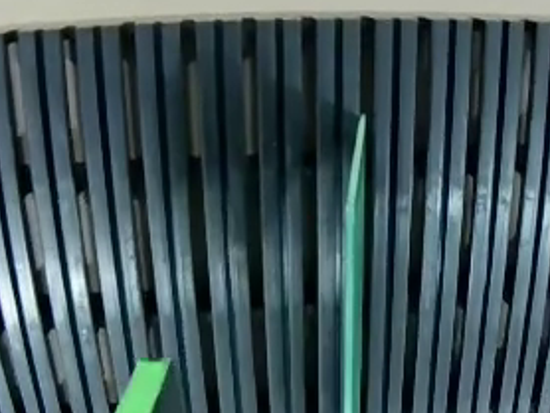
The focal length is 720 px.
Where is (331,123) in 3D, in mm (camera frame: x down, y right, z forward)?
(-23, 15, 191)

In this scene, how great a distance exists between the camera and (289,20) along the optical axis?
0.18 m

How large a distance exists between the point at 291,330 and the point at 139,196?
2.41 inches

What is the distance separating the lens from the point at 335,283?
0.681ft

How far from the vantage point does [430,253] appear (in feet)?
0.68

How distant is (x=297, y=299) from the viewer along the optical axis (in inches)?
8.21

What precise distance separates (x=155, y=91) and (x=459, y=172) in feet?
0.29

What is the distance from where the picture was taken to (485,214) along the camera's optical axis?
0.20 meters

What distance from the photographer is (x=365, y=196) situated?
20.0cm

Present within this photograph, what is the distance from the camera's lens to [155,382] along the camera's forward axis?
0.13 m

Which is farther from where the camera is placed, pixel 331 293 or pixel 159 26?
pixel 331 293

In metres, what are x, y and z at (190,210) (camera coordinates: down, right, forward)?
(0.001, -0.024, 0.200)

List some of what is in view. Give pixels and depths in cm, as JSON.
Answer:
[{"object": "BCB", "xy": [355, 289], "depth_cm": 20.4}, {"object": "ribbed rack", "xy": [20, 208], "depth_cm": 19.1}]

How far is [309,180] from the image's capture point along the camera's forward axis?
0.654 ft

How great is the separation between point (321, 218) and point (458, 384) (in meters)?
0.08

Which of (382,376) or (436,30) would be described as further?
(382,376)

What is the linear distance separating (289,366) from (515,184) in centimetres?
9.0
